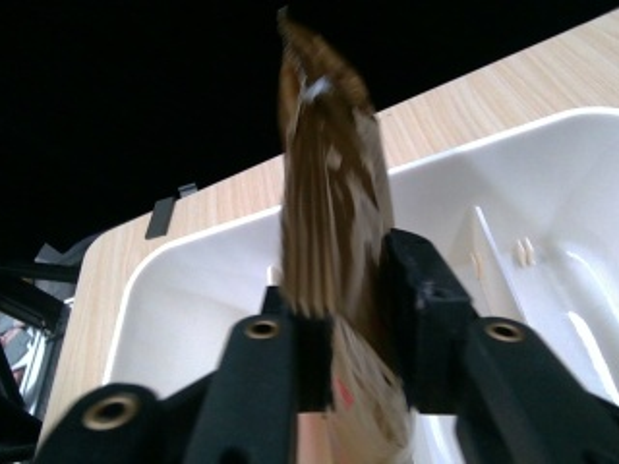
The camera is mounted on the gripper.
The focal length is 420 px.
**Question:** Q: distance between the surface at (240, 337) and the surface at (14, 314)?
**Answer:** 152 centimetres

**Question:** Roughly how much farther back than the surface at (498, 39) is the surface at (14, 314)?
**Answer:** 40 centimetres

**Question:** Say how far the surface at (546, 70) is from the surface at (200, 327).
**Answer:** 31 centimetres

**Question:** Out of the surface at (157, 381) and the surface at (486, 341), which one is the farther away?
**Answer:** the surface at (157, 381)

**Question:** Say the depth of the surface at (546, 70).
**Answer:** 31 centimetres

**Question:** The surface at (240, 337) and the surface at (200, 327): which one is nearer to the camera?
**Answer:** the surface at (240, 337)

